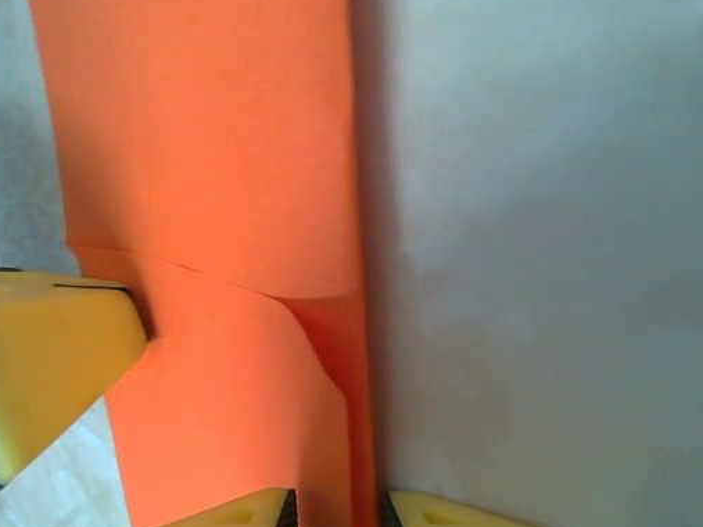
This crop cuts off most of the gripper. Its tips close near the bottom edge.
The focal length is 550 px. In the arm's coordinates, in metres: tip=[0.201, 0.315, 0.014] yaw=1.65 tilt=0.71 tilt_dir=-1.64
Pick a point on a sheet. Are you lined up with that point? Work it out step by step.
Sheet: pixel (212, 150)
Spot straight below the gripper: (340, 514)
Gap right in the image ≈ -0.031 m
Gap up in the image ≈ 0.059 m
Image right, in the arm's axes = (cos(yaw), sin(yaw)) = (cos(1.65), sin(1.65)) = (-0.079, 0.997)
Image up, in the arm's axes = (-sin(yaw), cos(yaw)) = (-0.997, -0.079)
Move = gap right × image right + gap up × image up = -0.031 × (-0.079, 0.997) + 0.059 × (-0.997, -0.079) = (-0.056, -0.036) m
Target = tip + move = (0.201, 0.315) + (-0.056, -0.036) = (0.145, 0.279) m
Distance to move = √((-0.056)² + (-0.036)²) = 0.067 m
Lined up (within 0.02 m)? 0.067 ≥ 0.02, so no
